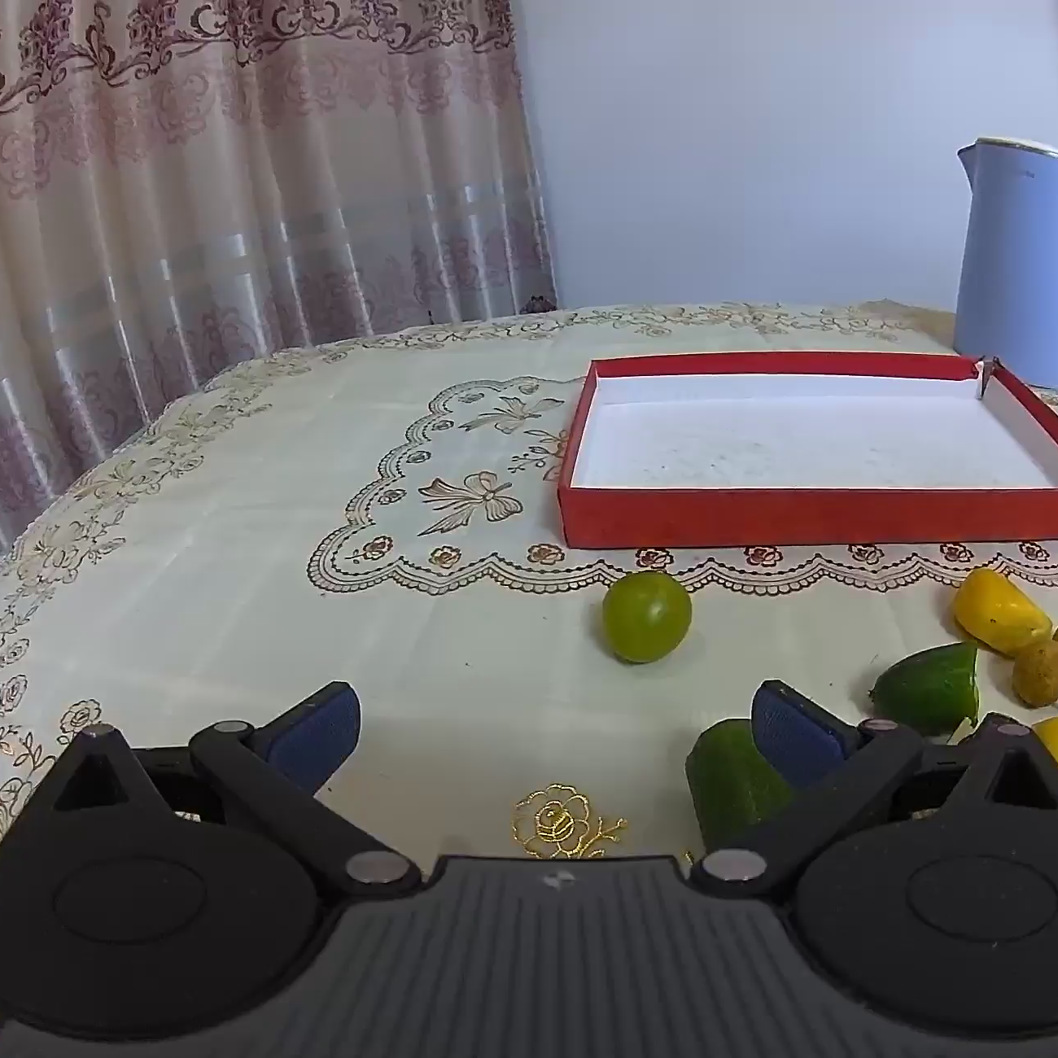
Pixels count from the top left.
Should the photographer's focus distance for the blue kettle at (1030, 310) be set nearer or farther compared with that for the green lime at (645, 608)?
Farther

The gripper is over the green lime at (645, 608) and must go to the blue kettle at (1030, 310). Which way across the image should it move, left or right?
Right

Which side of the blue kettle at (1030, 310) is the green lime at (645, 608) not on, right or left?
Right

Trimming the image upward from its lower edge, which of the green lime at (645, 608) or the blue kettle at (1030, 310) is the last to be trimmed off?
The blue kettle

